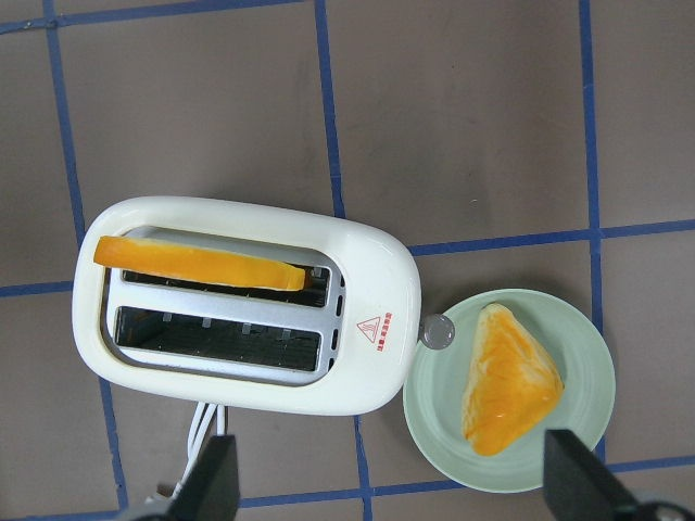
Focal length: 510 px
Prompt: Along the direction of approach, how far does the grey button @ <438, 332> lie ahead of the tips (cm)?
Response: about 18.0cm

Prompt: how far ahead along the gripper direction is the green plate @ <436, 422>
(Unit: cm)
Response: about 31.9cm

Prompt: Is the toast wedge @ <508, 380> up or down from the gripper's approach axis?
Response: down

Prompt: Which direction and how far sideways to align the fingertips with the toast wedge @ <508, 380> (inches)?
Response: right 5.0in

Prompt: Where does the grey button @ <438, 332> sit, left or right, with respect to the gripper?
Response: right

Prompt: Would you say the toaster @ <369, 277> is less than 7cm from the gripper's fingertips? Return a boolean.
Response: false

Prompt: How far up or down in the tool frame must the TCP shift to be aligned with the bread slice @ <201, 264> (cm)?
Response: up 4.7cm

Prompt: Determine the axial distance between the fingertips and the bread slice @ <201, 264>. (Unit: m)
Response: about 0.083m

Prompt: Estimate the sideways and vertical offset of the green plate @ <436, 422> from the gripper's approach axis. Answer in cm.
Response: right 7.1cm / down 13.6cm

